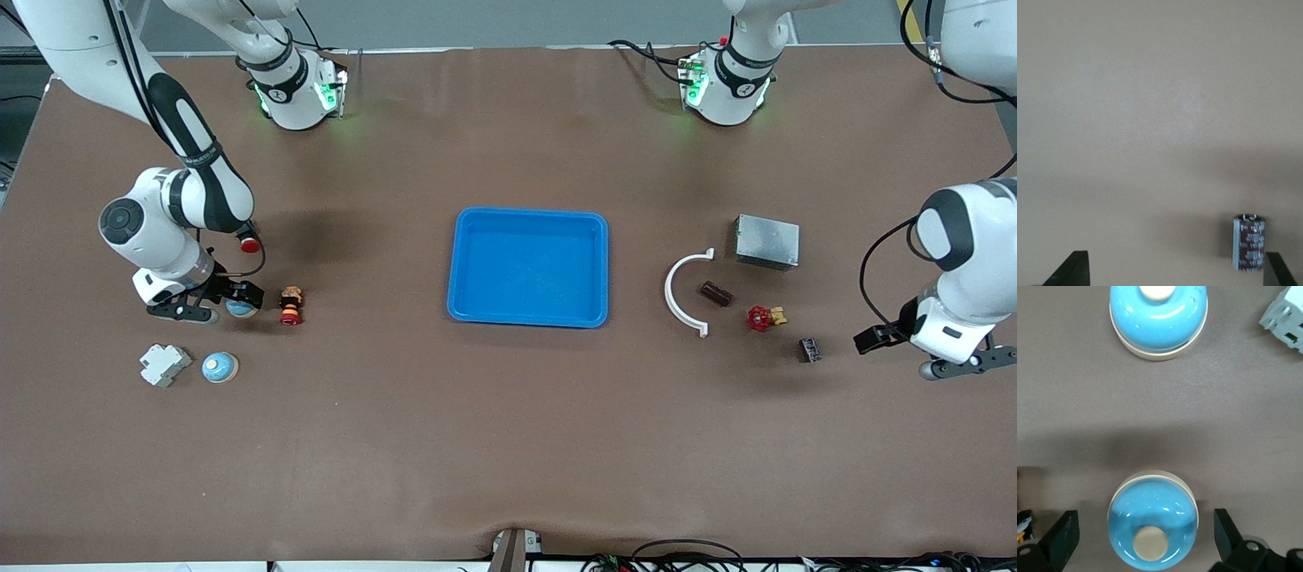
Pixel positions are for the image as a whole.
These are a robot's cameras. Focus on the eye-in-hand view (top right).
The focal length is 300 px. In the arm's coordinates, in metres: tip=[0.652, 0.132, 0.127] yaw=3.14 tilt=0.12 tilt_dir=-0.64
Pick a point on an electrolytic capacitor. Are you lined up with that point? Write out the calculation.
Electrolytic capacitor: pixel (1250, 242)
Where the gripper would land: (1198, 216)
Error right in the image ≈ 0.049 m
Error up in the image ≈ -0.020 m
Image right, in the arm's axes = (cos(yaw), sin(yaw)) = (cos(3.14), sin(3.14)) = (-1.000, 0.002)
Image up, in the arm's axes = (-sin(yaw), cos(yaw)) = (-0.002, -1.000)
Move = error right · image right + error up · image up = 0.049 · (-1.000, 0.002) + (-0.020) · (-0.002, -1.000) = (-0.049, 0.020) m
New position = tip + move = (0.652, 0.132) + (-0.049, 0.020) = (0.603, 0.152) m
Distance to move = √((-0.049)² + 0.020²) = 0.053 m
Lined up (within 0.02 m)? 0.053 ≥ 0.02, so no
